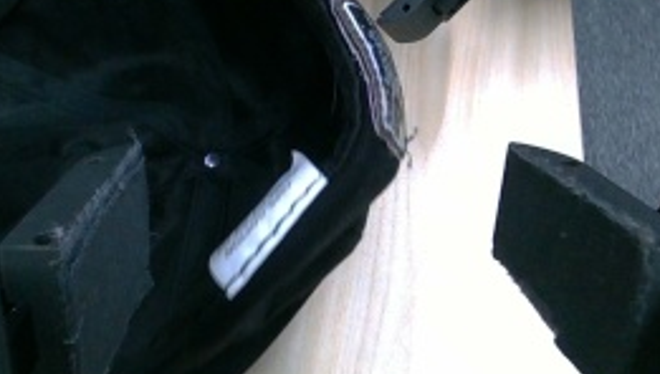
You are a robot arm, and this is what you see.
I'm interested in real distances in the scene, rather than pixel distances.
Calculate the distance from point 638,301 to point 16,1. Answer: 232 millimeters
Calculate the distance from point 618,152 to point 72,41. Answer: 1046 millimeters
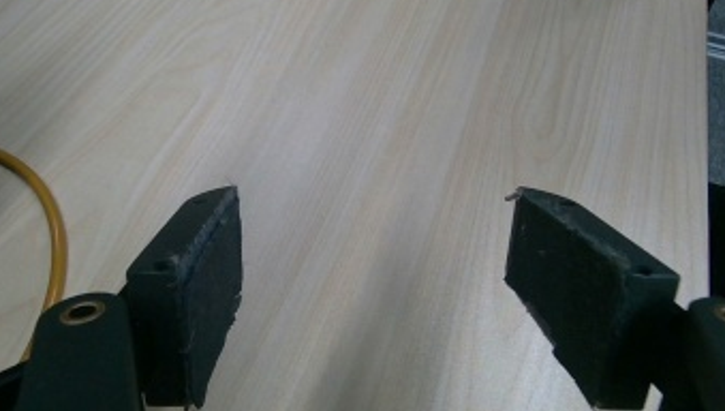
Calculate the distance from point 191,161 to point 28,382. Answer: 159 millimeters
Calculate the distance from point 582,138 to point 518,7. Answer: 92 millimeters
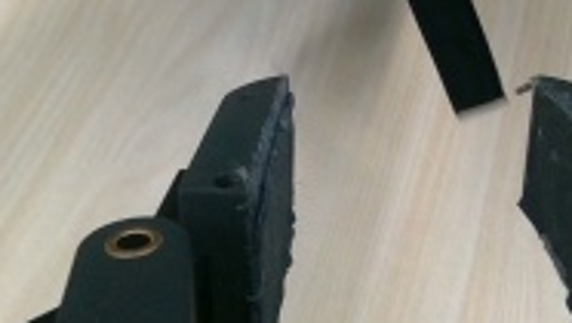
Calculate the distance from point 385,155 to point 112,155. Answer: 117 millimeters
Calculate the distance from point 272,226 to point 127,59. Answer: 250 millimeters
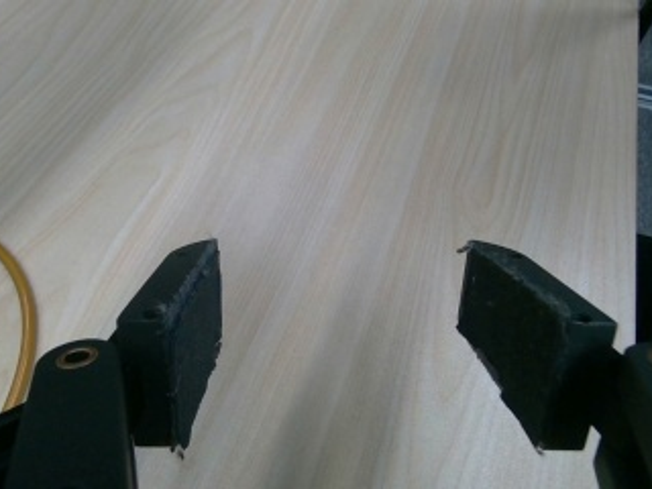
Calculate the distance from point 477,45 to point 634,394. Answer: 271 millimeters
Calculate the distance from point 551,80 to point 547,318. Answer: 243 millimeters
